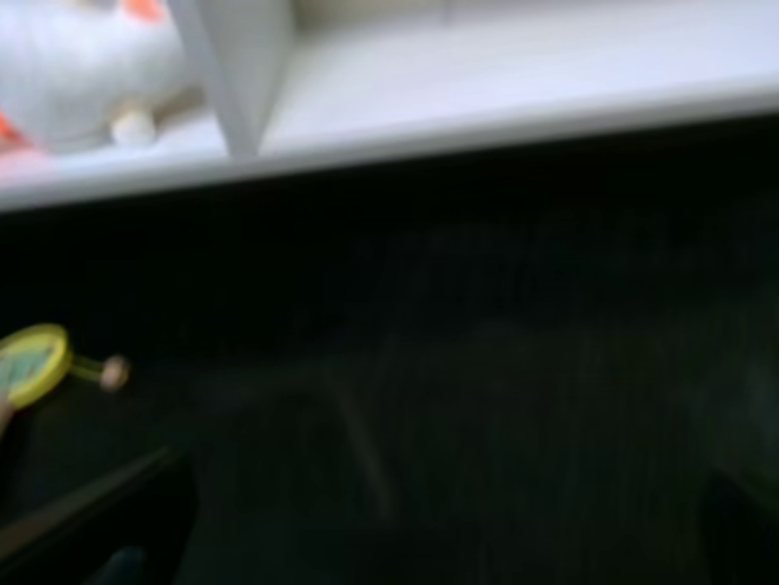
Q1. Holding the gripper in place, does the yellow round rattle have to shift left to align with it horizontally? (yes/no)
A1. No

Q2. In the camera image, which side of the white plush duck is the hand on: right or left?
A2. Right

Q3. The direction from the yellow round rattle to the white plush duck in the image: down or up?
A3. Up

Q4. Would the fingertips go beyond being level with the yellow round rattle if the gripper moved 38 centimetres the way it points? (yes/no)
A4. Yes

